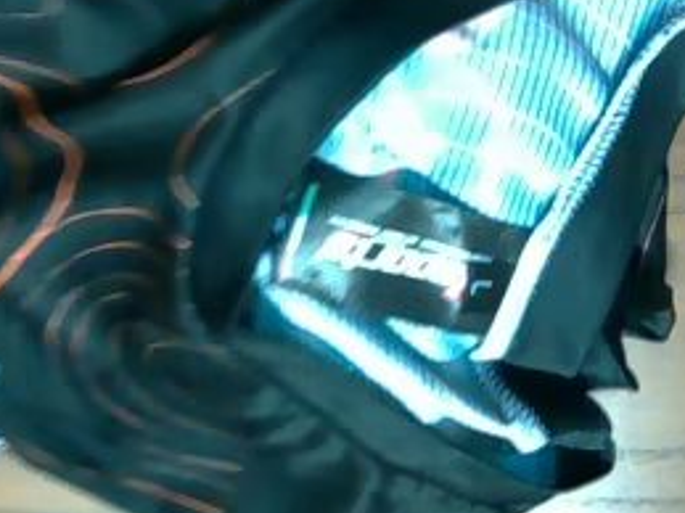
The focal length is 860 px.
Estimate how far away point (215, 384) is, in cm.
22.3
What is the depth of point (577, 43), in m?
0.17
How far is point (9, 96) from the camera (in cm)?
19.6
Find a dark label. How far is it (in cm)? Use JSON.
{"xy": [387, 249], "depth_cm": 19.1}
